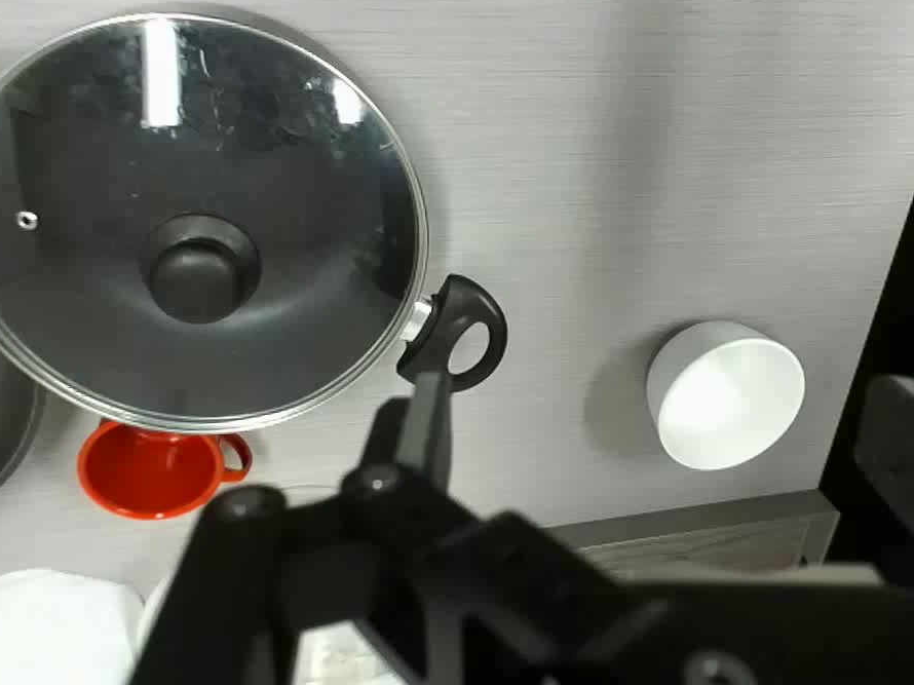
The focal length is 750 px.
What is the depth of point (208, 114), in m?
0.377
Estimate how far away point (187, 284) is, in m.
0.375
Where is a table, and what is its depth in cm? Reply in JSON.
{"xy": [533, 130], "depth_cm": 54.8}
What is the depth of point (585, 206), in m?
0.587
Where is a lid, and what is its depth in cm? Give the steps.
Position in the image: (89, 150)
Endpoints: (62, 35), (305, 411)
Apparent size = sqrt((305 - 62)**2 + (411 - 35)**2) = 448 px
Physical size ~ 24.2 cm
Depth = focal length * physical size / apparent size = 750 * 24.2 / 448 = 40.5 cm
